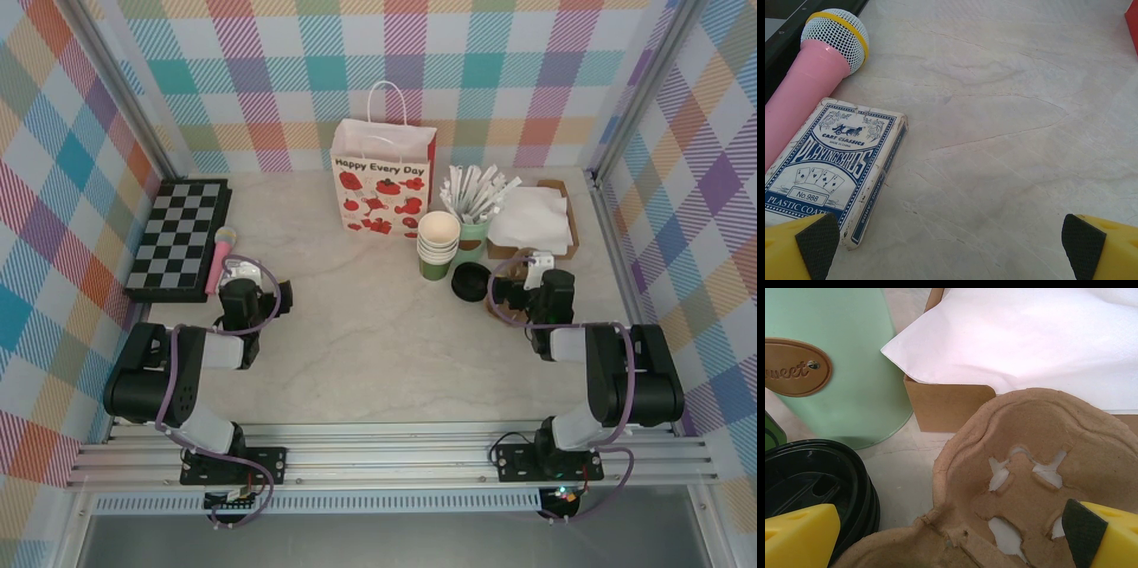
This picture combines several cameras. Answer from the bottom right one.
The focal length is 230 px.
Robot self-check: advance 1 in in gripper direction; still short of the pulp tray at (x=1027, y=463)? Write 1 for yes and 0 for no.

1

How far laterally do the gripper fingers have to travel to be aligned with the pulp tray at (x=1027, y=463)? Use inches.

right 2.2 in

How far left or right should I steer the arm to line up with the black-lidded coffee at (x=817, y=480)? Use inches.

left 3.5 in

Work out how far the black-lidded coffee at (x=817, y=480) is from the camera's viewpoint. Use inches.

approximately 6.0 in

